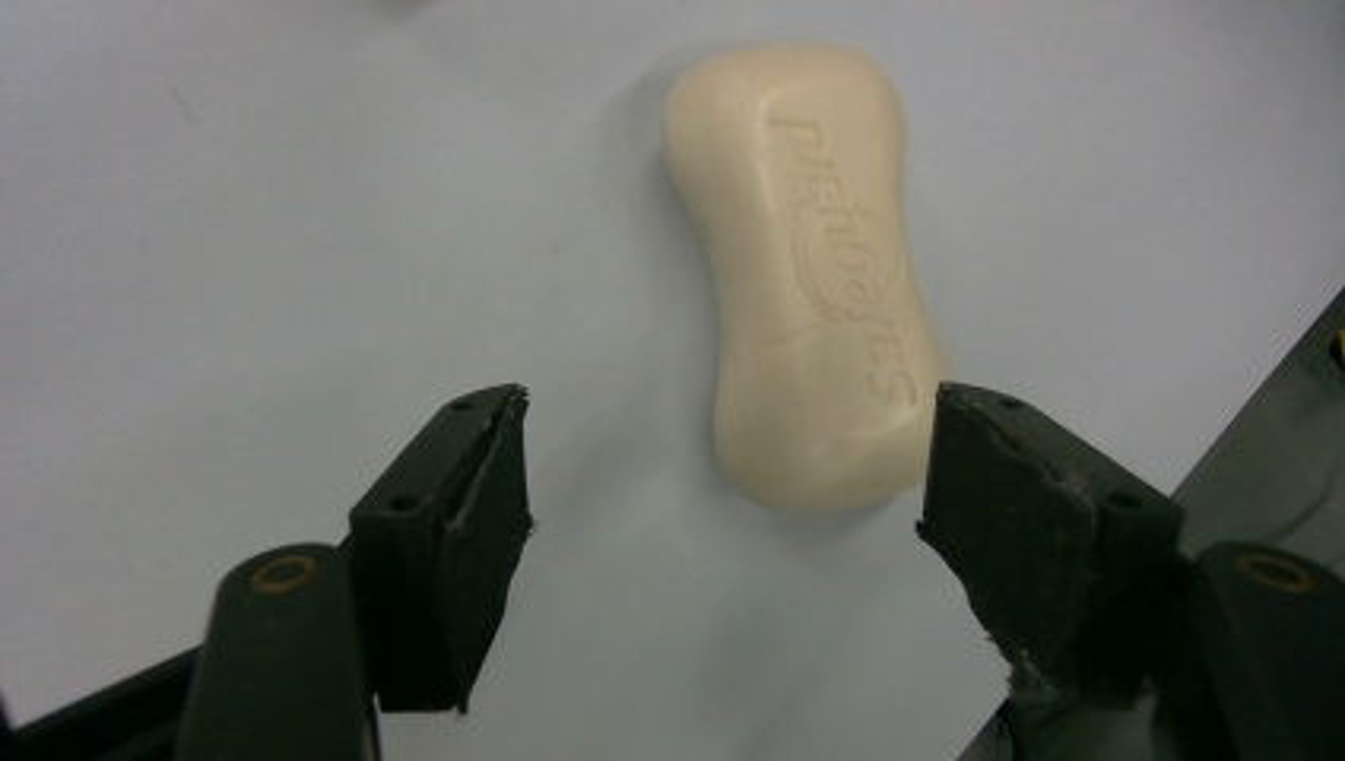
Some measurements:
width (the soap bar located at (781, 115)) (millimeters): 38
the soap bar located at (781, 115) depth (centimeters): 13
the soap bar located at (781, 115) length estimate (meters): 0.09
